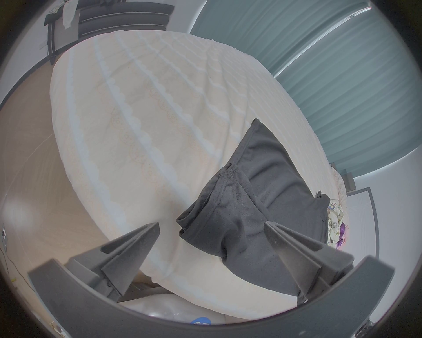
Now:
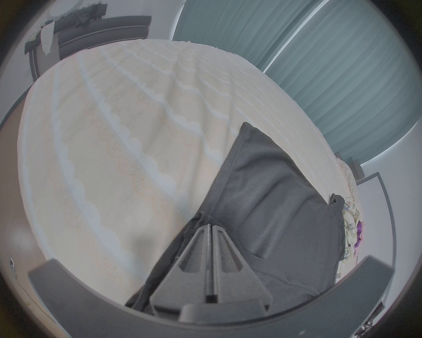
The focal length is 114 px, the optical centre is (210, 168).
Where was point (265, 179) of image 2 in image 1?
[265, 158]
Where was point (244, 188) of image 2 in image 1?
[252, 159]
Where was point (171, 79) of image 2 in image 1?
[205, 76]
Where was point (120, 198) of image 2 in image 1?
[179, 148]
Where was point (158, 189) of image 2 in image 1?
[203, 147]
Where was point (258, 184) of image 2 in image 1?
[261, 160]
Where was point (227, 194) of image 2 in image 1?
[242, 160]
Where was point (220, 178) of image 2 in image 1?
[238, 150]
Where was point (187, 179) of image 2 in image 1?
[220, 146]
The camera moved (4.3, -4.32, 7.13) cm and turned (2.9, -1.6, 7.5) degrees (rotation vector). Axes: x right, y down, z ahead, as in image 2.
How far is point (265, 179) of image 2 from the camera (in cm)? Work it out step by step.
Match in image 1: (265, 158)
Lens distortion: small
Corrected for the turn = (265, 158) rotated by (-2.9, 1.6, -7.5) degrees = (267, 156)
Shift in y = 156 - 179 = -23 px
Pixels from centre = 156 - 168 = -12 px
Depth = (focal length * move down - pixels from centre * move ahead) / shift = (114 * (-4.32) - (-12) * 7.13) / (-23) = (-492.48 - (-85.56)) / (-23) = -406.92 / (-23) = 17.7 cm
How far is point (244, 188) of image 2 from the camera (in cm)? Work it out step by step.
Match in image 1: (252, 159)
Lens distortion: small
Corrected for the turn = (252, 159) rotated by (-2.9, 1.6, -7.5) degrees = (254, 159)
Shift in y = 159 - 188 = -29 px
Pixels from centre = 159 - 168 = -9 px
Depth = (focal length * move down - pixels from centre * move ahead) / shift = (114 * (-4.32) - (-9) * 7.13) / (-29) = (-492.48 - (-64.17)) / (-29) = -428.31 / (-29) = 14.8 cm
